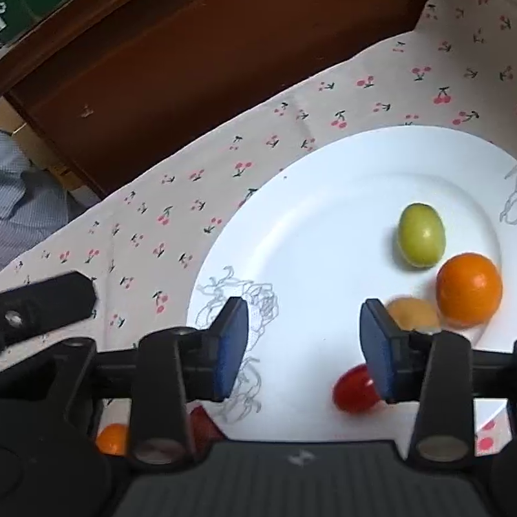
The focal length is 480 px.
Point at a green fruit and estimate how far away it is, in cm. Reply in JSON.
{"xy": [419, 232], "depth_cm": 22.7}
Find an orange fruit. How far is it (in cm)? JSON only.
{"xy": [469, 287], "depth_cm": 18.6}
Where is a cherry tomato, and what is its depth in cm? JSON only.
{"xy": [355, 395], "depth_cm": 19.0}
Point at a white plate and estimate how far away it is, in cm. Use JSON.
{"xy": [311, 247], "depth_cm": 27.6}
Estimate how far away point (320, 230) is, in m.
0.28
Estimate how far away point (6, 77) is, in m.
0.37
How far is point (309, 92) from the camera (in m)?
0.38
